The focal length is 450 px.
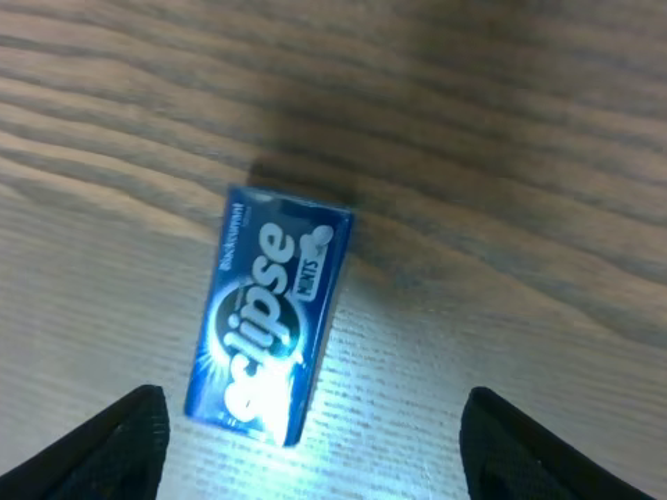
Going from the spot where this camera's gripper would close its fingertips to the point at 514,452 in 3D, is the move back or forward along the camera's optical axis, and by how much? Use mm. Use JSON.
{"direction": "back", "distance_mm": 22}

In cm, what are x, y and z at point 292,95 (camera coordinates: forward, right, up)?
(14.9, -1.4, 5.1)

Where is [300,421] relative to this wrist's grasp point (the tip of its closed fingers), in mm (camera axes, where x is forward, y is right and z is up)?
(38, -4, -17)

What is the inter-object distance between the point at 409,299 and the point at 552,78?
8.3 centimetres

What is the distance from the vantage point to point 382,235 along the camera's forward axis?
0.498 feet

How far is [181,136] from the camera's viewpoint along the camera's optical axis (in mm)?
153

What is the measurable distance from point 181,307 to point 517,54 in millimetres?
140

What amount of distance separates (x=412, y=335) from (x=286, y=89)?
0.092 meters

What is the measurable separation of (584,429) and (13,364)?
20.9 cm

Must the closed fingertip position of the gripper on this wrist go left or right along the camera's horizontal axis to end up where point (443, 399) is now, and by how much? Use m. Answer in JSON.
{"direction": "right", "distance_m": 0.043}

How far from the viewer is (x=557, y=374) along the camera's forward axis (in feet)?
0.500

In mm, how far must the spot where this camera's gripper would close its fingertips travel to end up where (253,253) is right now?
49

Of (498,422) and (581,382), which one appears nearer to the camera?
(498,422)

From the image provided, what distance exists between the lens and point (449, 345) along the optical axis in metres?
0.154

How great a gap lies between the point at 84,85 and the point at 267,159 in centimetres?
7.1

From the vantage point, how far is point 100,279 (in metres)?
0.161

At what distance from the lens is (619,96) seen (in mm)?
142

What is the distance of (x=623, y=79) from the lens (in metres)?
0.142

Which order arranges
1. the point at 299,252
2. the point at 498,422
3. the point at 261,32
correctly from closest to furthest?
1. the point at 498,422
2. the point at 299,252
3. the point at 261,32

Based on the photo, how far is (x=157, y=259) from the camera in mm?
159

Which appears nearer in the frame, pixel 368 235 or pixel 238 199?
pixel 238 199

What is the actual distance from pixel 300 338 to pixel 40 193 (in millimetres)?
113

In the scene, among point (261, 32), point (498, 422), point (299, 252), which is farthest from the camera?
point (261, 32)

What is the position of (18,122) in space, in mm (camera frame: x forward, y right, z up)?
(157, -115, 46)

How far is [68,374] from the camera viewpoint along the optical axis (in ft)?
0.545

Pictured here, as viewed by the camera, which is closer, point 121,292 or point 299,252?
point 299,252

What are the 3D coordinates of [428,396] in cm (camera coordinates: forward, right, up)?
(15.6, 3.2, -5.0)
